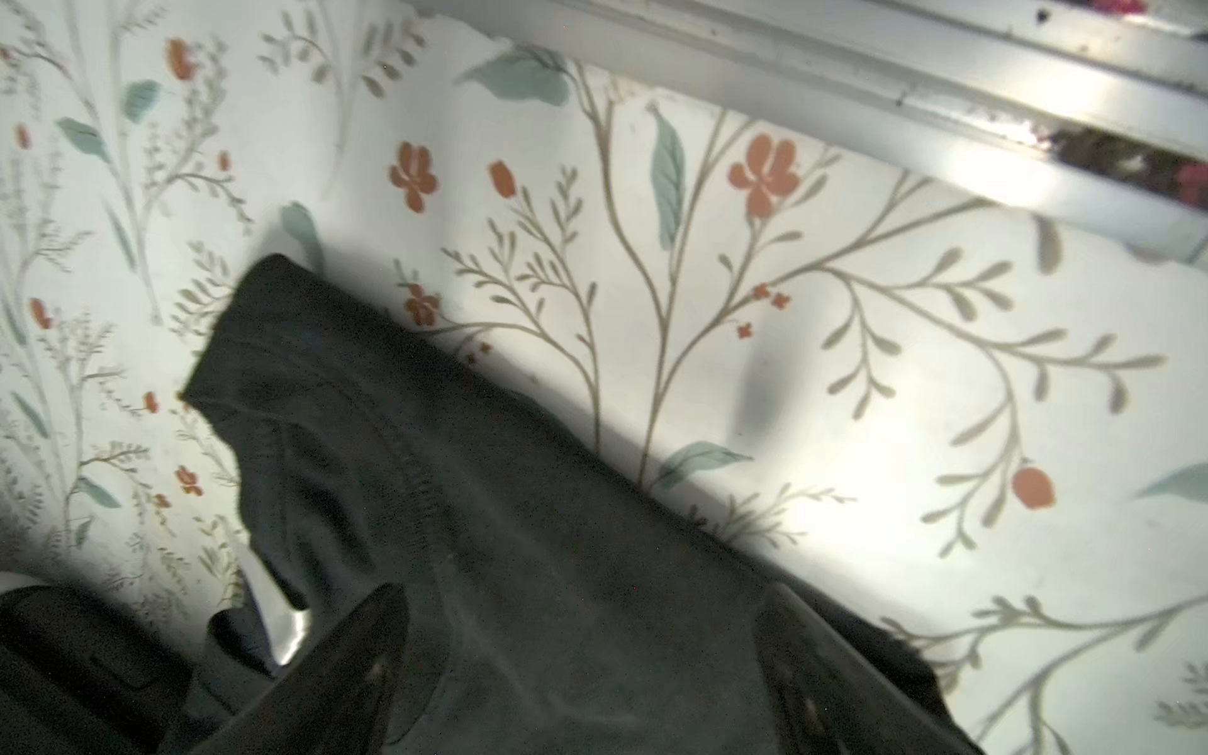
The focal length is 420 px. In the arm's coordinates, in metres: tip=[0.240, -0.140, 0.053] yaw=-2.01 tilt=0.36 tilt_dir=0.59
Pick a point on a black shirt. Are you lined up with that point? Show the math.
Black shirt: pixel (555, 555)
Where the gripper would land: (609, 527)
Error right in the image ≈ -0.015 m
Error up in the image ≈ -0.008 m
Image right, in the arm's axes = (cos(yaw), sin(yaw)) = (cos(-2.01), sin(-2.01)) = (-0.425, -0.905)
Image up, in the arm's axes = (-sin(yaw), cos(yaw)) = (0.905, -0.425)
Move = error right × image right + error up × image up = -0.015 × (-0.425, -0.905) + (-0.008) × (0.905, -0.425) = (-0.001, 0.017) m
New position = tip + move = (0.240, -0.140) + (-0.001, 0.017) = (0.239, -0.123) m
Length of the move = √((-0.001)² + 0.017²) = 0.017 m
Lined up (within 0.02 m)? 0.017 < 0.02, so yes
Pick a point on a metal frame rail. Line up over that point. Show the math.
Metal frame rail: pixel (916, 131)
Where the gripper would land: (609, 527)
Error right in the image ≈ 0.060 m
Error up in the image ≈ 0.095 m
Image right, in the arm's axes = (cos(yaw), sin(yaw)) = (cos(-2.01), sin(-2.01)) = (-0.425, -0.905)
Image up, in the arm's axes = (-sin(yaw), cos(yaw)) = (0.905, -0.425)
Move = error right × image right + error up × image up = 0.060 × (-0.425, -0.905) + 0.095 × (0.905, -0.425) = (0.060, -0.095) m
New position = tip + move = (0.240, -0.140) + (0.060, -0.095) = (0.300, -0.235) m
Length of the move = √(0.060² + (-0.095)²) = 0.112 m
Lined up before the move (within 0.02 m)? 0.112 ≥ 0.02, so no
